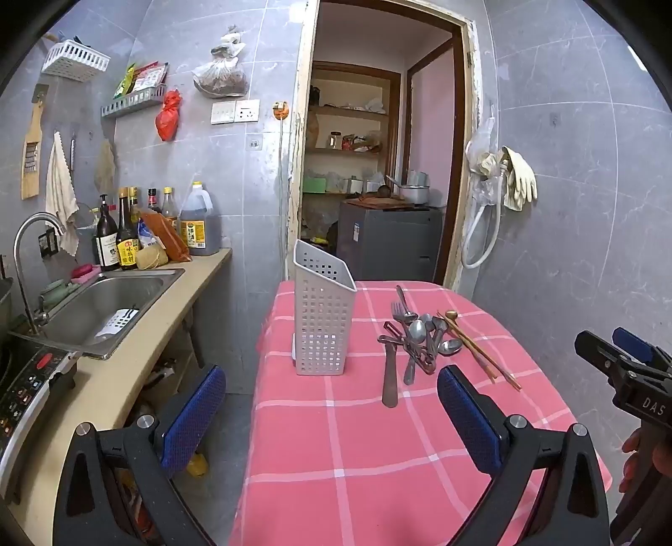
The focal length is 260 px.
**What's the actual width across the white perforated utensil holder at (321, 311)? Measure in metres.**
0.070 m.

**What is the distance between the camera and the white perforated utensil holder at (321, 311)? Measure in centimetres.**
31.2 cm.

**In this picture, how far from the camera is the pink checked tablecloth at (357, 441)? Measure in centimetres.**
24.7 cm.

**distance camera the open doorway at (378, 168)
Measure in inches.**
82.5 in.

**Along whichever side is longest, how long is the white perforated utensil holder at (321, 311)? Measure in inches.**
7.3 in.

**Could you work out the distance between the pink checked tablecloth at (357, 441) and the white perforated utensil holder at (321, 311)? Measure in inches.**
6.2 in.

